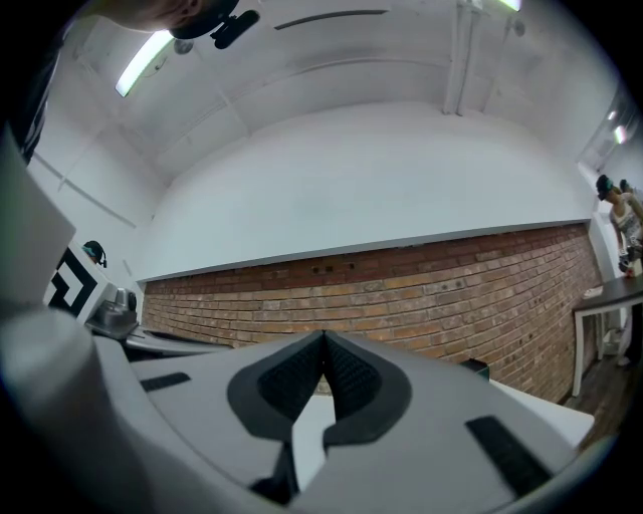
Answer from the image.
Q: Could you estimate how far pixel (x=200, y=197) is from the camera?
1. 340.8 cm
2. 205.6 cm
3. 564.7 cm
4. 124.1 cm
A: 4
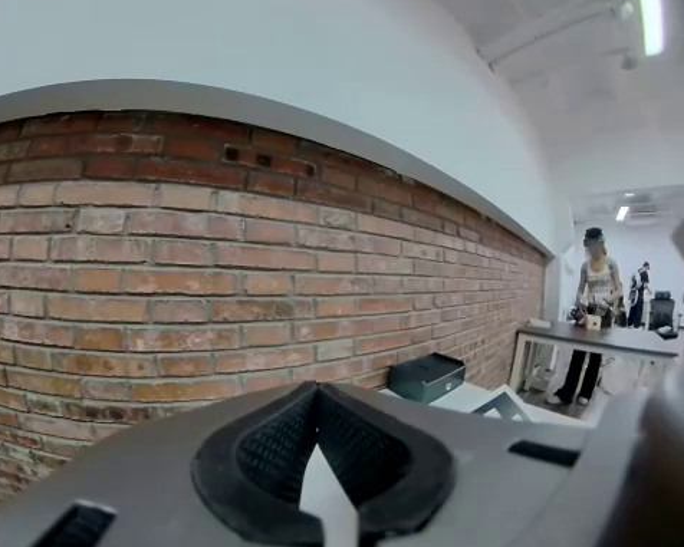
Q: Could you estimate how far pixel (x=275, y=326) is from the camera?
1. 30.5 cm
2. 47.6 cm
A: 2
